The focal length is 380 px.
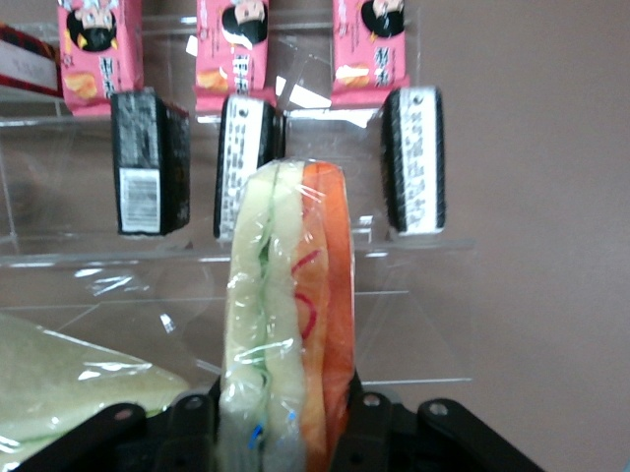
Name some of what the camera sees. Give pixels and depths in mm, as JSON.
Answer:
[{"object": "wrapped sandwich", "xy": [284, 325], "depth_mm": 126}]

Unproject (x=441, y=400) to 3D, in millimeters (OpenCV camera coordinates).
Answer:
(35, 47, 107)

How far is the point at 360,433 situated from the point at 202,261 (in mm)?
273

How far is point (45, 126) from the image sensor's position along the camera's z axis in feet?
1.068

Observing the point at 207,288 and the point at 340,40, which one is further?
the point at 207,288

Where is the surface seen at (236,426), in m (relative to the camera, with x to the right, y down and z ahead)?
(-0.025, 0.057, 0.113)

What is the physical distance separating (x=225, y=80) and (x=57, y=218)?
21.1cm

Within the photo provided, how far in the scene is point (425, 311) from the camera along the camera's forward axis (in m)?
0.352

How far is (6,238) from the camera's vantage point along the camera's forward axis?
342 millimetres

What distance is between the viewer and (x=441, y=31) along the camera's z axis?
315mm

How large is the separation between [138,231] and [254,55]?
0.144 m

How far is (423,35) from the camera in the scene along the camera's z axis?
316 millimetres

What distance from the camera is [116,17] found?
25.2cm

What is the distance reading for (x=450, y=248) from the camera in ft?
1.127

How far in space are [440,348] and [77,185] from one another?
364 mm

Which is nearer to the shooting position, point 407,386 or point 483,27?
point 483,27

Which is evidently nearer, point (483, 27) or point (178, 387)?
point (178, 387)

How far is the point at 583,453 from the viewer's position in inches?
14.74
